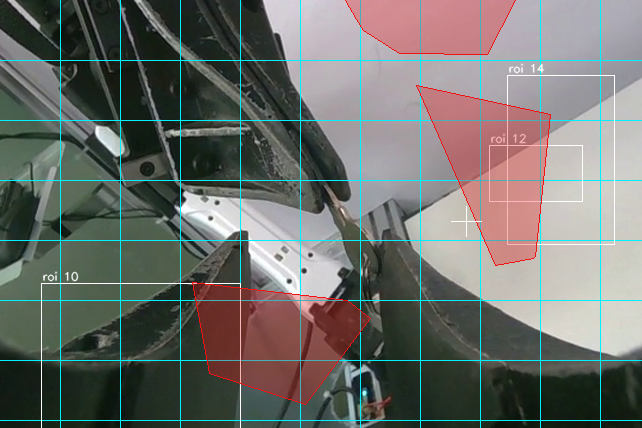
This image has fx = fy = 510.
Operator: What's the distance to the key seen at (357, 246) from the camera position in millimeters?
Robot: 146 millimetres
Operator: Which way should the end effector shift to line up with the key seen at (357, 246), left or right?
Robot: Right
